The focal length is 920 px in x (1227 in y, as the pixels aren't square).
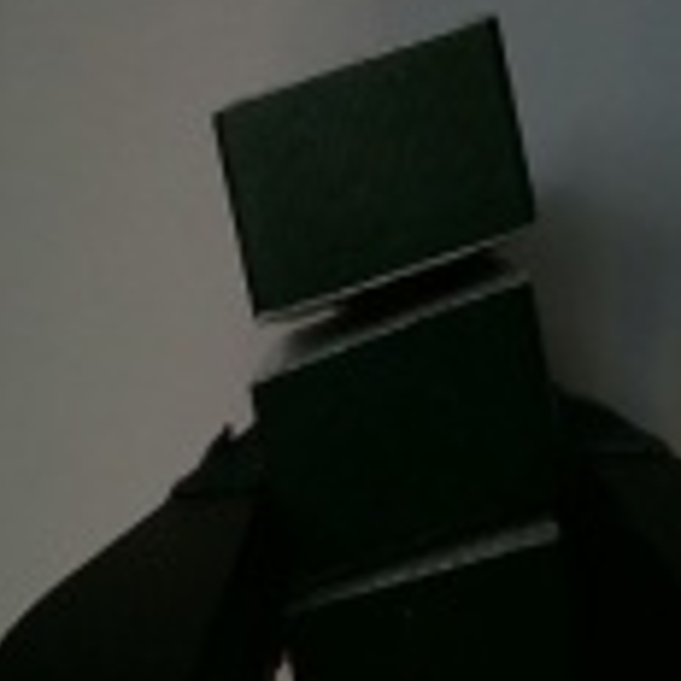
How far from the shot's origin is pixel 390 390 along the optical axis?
4.18 inches

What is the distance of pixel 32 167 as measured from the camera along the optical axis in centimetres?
22.5

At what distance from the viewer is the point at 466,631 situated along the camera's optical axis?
0.352 feet

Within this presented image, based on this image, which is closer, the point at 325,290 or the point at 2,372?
the point at 325,290

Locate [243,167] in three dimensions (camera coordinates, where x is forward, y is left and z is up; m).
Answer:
(0.109, 0.011, 0.015)

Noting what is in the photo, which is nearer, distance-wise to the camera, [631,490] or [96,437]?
[631,490]

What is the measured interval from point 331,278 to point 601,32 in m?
0.08

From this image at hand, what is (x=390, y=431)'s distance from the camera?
0.349 ft

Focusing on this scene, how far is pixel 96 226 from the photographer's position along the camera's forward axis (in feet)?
0.71

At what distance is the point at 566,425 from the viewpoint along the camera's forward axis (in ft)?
0.41

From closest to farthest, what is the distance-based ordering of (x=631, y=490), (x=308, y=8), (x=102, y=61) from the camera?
(x=631, y=490) → (x=308, y=8) → (x=102, y=61)

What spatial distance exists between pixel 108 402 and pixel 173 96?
0.180 ft

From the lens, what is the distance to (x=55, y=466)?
0.731 ft

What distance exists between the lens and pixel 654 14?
0.16m

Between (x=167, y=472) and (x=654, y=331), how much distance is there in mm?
108

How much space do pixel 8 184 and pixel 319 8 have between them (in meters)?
0.09

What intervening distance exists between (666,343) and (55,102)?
0.15 metres

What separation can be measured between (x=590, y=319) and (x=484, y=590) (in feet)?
0.22

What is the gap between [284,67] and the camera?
19.2cm

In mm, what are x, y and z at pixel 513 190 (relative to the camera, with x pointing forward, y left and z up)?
(107, -20, 13)

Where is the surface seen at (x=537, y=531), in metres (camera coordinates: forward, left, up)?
(0.107, -0.023, -0.017)

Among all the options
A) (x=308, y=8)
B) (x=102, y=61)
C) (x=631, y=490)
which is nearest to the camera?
(x=631, y=490)
